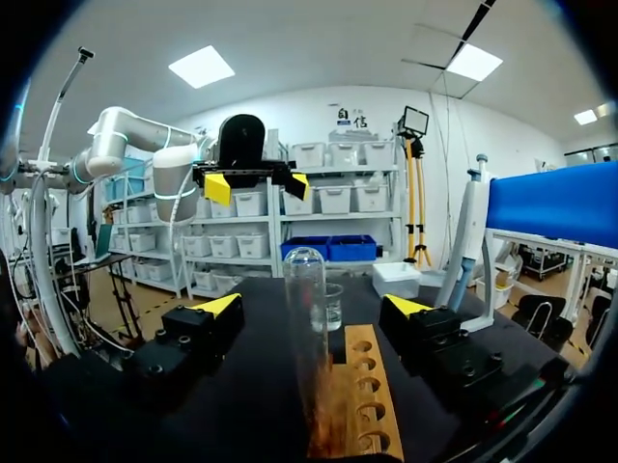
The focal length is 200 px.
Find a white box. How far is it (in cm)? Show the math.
Location: (252, 245)
Edge pixels: (252, 233), (252, 258)
Size in the image = 258 - 233 = 25 px
Physical size ~ 24.4 cm
Distance from the camera = focal length * physical size / size in the image = 200 * 24.4 / 25 = 195.2 cm
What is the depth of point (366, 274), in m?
2.138
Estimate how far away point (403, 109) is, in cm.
213.3
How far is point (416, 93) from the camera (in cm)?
208.7
